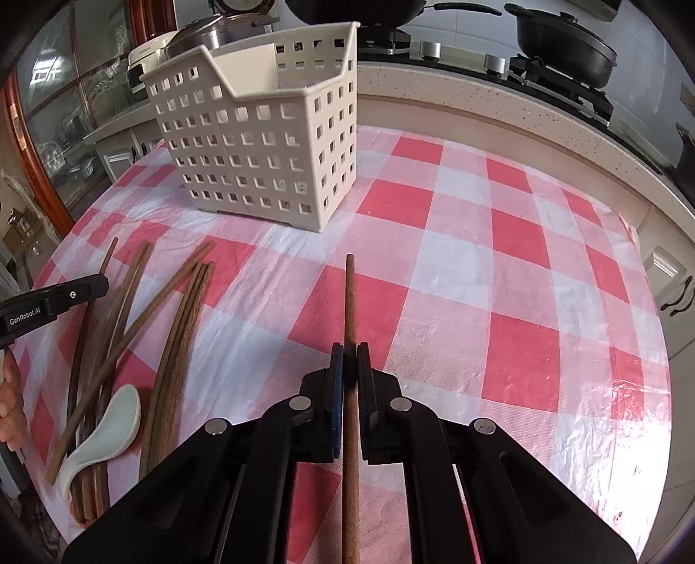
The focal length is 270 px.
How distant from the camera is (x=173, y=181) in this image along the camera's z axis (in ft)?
0.89

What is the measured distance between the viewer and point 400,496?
0.10m

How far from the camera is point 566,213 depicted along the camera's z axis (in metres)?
0.22

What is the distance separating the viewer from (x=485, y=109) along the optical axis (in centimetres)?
23.1

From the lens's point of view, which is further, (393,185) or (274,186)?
(393,185)

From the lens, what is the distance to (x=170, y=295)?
16.7 cm

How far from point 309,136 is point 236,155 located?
2.44 inches

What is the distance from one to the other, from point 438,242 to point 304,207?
0.10m

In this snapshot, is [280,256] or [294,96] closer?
[294,96]

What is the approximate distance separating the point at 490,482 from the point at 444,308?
0.12m

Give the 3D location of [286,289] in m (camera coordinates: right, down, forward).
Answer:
(-0.040, 0.001, 0.167)

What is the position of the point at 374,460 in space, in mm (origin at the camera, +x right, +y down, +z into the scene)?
(7, 47, 62)

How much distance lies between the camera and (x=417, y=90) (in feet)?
0.81

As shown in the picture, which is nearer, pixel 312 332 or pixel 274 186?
pixel 312 332

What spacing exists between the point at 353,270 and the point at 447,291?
61 mm

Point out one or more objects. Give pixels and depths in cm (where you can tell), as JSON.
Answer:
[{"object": "table", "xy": [478, 269], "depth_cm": 17.3}, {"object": "basket", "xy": [261, 143], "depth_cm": 14.3}, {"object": "brown wooden chopsticks", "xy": [174, 330], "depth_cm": 14.5}, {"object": "kitchen counter", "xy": [500, 96], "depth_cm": 20.9}, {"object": "spoon", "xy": [109, 430]}]

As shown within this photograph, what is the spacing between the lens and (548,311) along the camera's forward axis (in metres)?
0.15

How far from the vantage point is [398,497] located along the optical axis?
0.314ft
